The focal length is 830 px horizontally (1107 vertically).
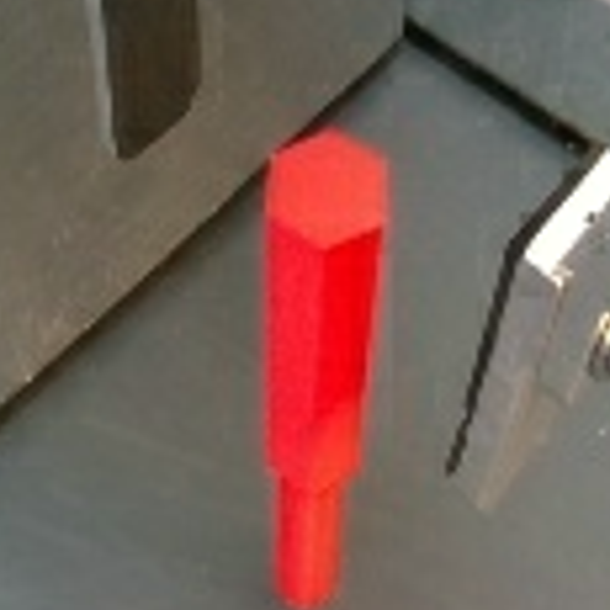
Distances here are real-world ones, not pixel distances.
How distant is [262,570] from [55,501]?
6.0 centimetres

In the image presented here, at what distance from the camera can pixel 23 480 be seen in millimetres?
229

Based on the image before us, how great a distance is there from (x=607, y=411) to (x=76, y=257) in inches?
6.35

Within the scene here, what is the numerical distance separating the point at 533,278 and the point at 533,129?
21.8 centimetres

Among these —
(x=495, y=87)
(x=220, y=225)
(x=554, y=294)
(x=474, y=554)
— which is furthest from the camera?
(x=495, y=87)

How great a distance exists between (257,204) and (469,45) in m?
0.100

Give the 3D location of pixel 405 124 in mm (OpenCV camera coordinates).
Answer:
(37, -49, 317)

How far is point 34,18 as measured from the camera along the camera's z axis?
0.245m

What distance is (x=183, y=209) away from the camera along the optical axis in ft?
0.891

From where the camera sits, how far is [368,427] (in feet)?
0.798

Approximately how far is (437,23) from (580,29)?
0.179 ft

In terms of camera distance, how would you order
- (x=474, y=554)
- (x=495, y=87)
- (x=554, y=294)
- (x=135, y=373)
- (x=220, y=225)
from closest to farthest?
(x=554, y=294)
(x=474, y=554)
(x=135, y=373)
(x=220, y=225)
(x=495, y=87)

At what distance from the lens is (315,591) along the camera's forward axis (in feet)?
0.674

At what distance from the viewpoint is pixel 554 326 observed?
0.369 ft

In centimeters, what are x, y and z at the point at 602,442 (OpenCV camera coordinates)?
(8.6, 3.0, 24.4)

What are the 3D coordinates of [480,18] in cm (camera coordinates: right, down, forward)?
(6.5, -8.0, 32.8)

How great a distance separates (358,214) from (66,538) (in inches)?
4.83

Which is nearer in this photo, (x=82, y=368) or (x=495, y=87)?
(x=82, y=368)

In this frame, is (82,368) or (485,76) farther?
(485,76)

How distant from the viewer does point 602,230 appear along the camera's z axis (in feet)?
0.351

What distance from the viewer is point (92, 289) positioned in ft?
0.823

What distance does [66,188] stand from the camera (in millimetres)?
248
